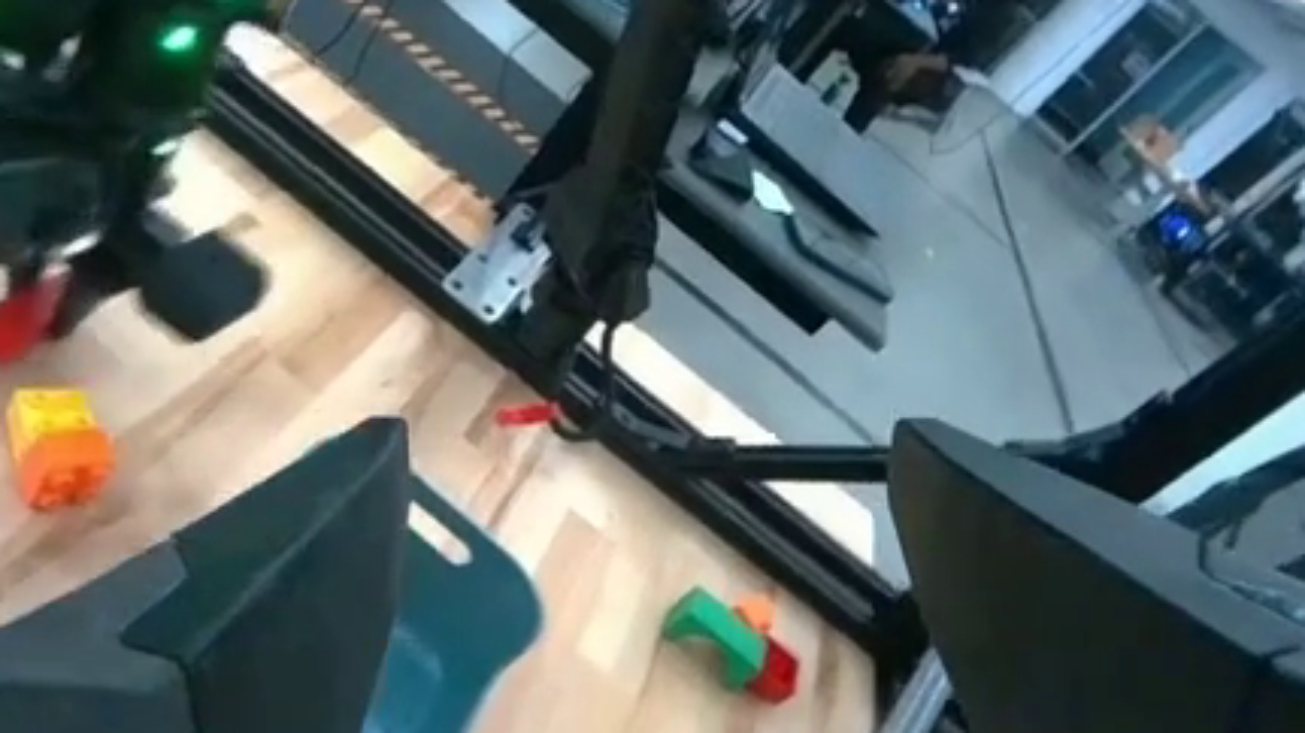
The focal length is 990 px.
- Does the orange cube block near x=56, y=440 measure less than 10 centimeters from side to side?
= yes
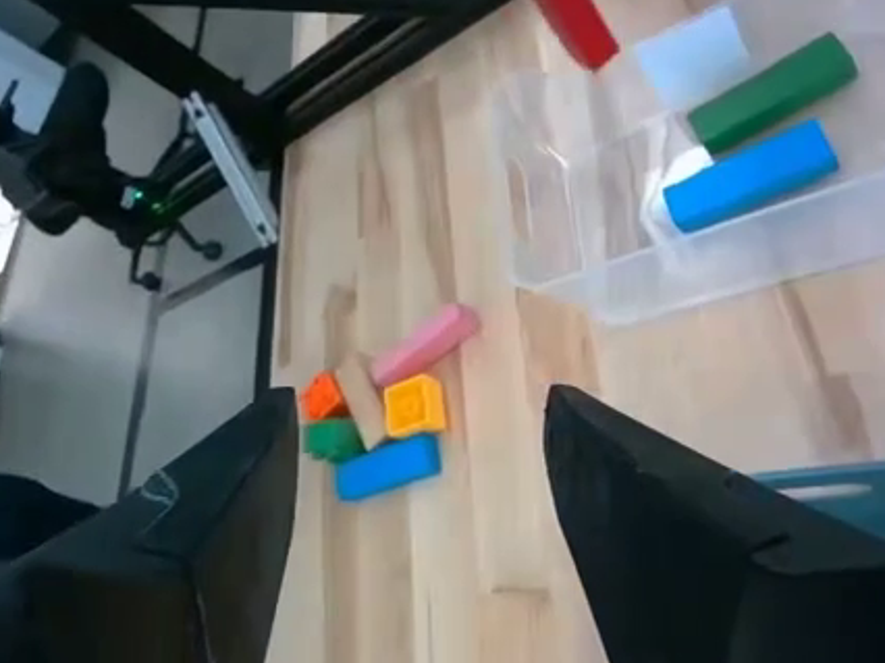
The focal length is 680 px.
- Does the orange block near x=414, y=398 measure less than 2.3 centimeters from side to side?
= no
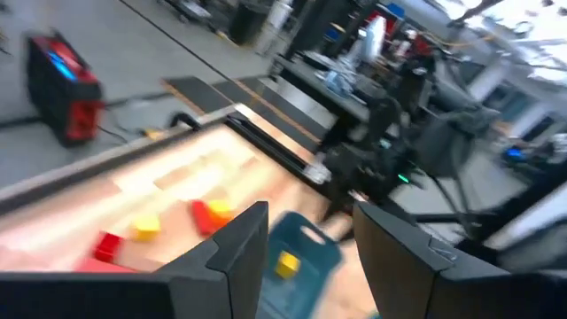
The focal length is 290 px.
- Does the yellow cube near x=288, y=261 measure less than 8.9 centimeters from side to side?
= yes
